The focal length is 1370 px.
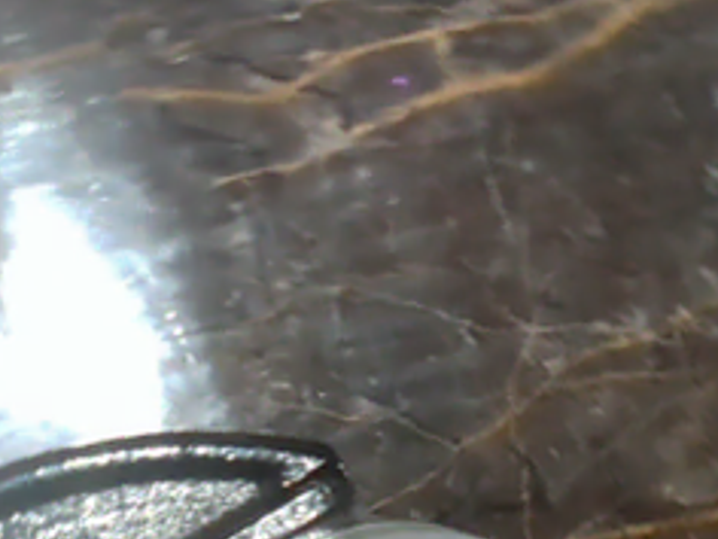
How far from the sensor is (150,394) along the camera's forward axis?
11.44 inches

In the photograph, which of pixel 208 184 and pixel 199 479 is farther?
pixel 208 184

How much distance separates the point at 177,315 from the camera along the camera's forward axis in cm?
29.4

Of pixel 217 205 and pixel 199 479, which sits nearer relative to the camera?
pixel 199 479

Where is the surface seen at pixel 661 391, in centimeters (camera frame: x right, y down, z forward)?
(6.4, 2.7, 30.8)

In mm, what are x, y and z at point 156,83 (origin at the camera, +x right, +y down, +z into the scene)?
(-44, -40, 300)

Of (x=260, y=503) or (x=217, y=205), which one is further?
(x=217, y=205)

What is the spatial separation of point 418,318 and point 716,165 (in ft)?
0.240

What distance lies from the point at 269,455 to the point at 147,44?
3.74 inches

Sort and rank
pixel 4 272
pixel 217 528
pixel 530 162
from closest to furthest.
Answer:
pixel 217 528
pixel 4 272
pixel 530 162

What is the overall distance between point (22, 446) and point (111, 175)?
6.2cm

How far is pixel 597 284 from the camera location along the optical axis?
12.16 inches

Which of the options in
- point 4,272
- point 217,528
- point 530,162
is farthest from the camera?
point 530,162

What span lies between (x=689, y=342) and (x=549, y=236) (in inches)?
1.48

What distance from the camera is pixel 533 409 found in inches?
11.93

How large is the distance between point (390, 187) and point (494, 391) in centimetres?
4.9

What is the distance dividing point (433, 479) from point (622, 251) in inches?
2.54

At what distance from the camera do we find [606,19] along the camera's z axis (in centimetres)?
31.8

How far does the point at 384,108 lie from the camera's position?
12.10 inches

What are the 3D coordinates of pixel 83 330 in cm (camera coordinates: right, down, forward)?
(-5.9, 1.3, 29.0)

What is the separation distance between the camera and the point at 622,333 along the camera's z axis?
1.011 feet

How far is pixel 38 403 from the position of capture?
0.287 metres

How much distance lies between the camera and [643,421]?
30.6cm
